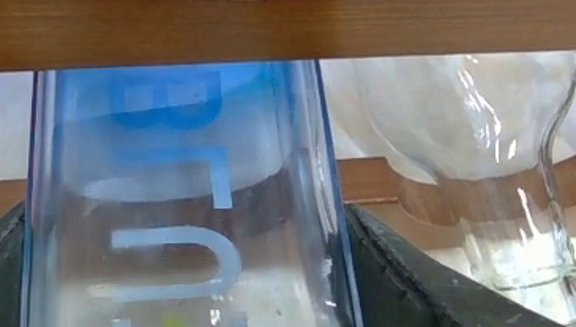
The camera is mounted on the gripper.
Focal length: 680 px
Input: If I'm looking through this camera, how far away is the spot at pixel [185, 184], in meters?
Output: Close to 0.126 meters.
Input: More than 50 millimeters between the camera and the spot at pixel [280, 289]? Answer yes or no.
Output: Yes
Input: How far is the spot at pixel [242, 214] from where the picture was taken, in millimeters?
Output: Somewhere near 125 millimeters.
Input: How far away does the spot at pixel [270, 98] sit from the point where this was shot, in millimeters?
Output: Estimated at 136 millimeters.
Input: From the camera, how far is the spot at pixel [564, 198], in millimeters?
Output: Roughly 219 millimeters.
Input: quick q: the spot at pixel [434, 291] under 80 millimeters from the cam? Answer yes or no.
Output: No
